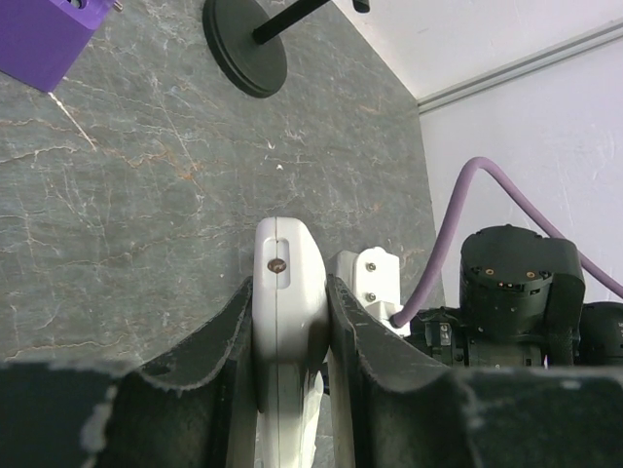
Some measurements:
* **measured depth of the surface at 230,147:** 0.399 meters.
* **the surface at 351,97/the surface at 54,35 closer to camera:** The surface at 54,35.
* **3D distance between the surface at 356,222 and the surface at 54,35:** 0.421 meters.
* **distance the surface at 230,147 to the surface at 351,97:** 0.325 meters.
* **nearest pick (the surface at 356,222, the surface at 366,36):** The surface at 356,222.
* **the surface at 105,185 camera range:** 0.285 meters.
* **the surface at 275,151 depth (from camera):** 0.461 meters.
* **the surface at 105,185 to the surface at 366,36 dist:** 0.647 meters.
